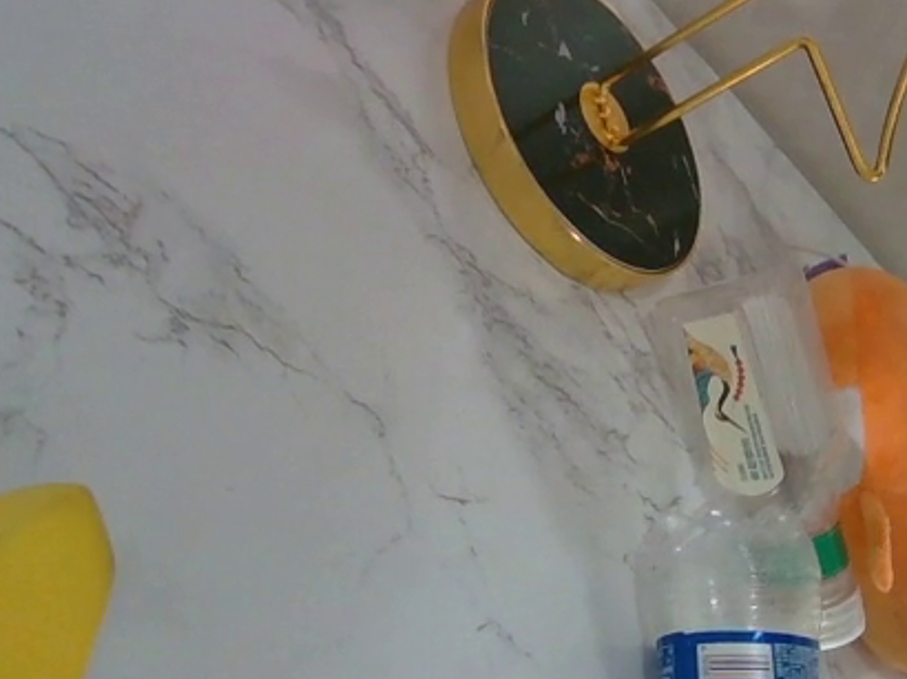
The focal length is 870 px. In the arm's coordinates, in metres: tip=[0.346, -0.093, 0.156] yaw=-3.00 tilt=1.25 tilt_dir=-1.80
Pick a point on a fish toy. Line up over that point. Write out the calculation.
Fish toy: pixel (894, 403)
Going straight down, the gripper lands at: (29, 653)
Offset right in the image ≈ 0.306 m
Offset up in the image ≈ 0.134 m
Image right, in the arm's axes = (cos(yaw), sin(yaw)) = (cos(-3.00), sin(-3.00)) = (-0.990, -0.141)
Image up, in the arm's axes = (-sin(yaw), cos(yaw)) = (0.141, -0.990)
Move = offset right · image right + offset up · image up = 0.306 · (-0.990, -0.141) + 0.134 · (0.141, -0.990) = (-0.284, -0.176) m
Goal = tip + move = (0.346, -0.093) + (-0.284, -0.176) = (0.062, -0.269) m
Distance to move = √((-0.284)² + (-0.176)²) = 0.334 m
Lined up before the move (within 0.02 m)? 0.334 ≥ 0.02, so no
